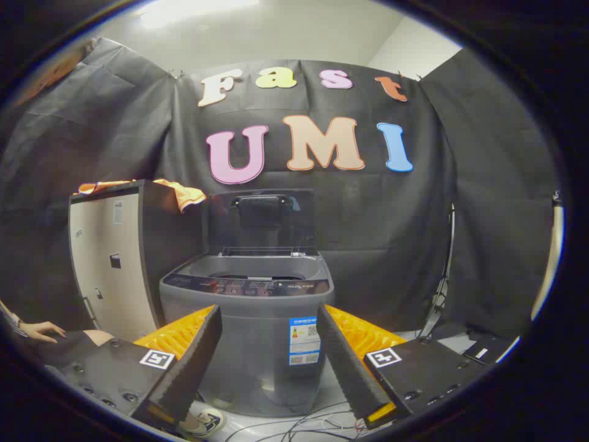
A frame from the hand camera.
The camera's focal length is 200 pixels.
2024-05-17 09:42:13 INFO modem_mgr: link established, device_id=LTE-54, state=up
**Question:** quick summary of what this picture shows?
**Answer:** A fisheye view of a two-jaw gripper facing an open grey washing machine, with a cabinet to its left and colorful letters on a black backdrop behind.

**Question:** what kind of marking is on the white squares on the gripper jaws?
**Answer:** black-and-white fiducial-style tag patterns

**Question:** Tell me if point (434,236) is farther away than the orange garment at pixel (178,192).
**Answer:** Yes.

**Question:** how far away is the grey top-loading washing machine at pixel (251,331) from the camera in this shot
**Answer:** 33.4 cm.

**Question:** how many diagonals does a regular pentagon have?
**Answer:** five

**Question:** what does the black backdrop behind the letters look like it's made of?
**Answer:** It looks like hanging fabric, with visible creases.

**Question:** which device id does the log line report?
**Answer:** LTE-54

